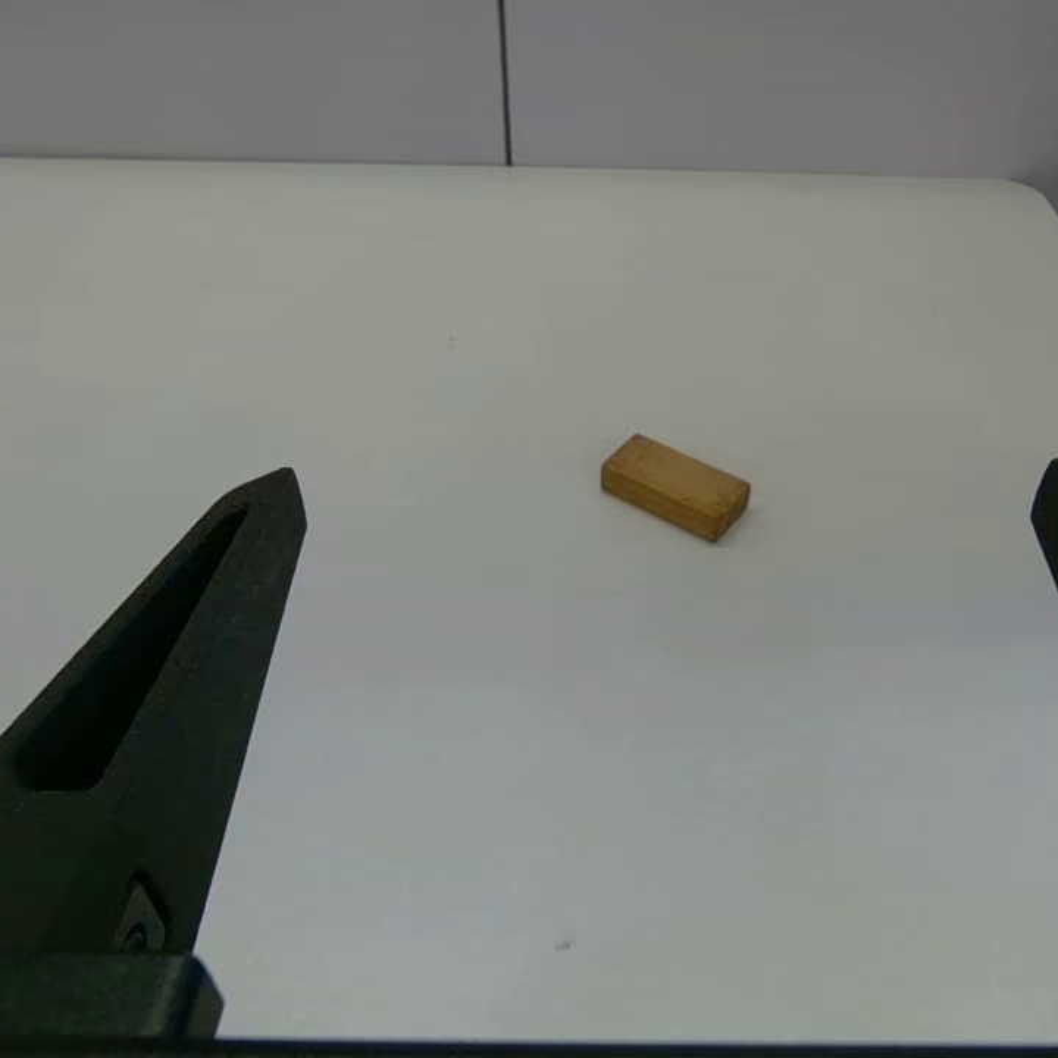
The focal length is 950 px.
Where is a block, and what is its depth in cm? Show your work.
Location: (684, 490)
Edge pixels: (610, 456), (739, 516)
Apparent span = √((739 - 610)² + (516 - 456)²) = 142 px
Real span ≈ 6.2 cm
Depth = focal length · real span / apparent span = 950 · 6.2 / 142 = 41.5 cm
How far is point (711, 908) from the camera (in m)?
0.284
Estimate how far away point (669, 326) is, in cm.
52.2
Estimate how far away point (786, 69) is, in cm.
61.9
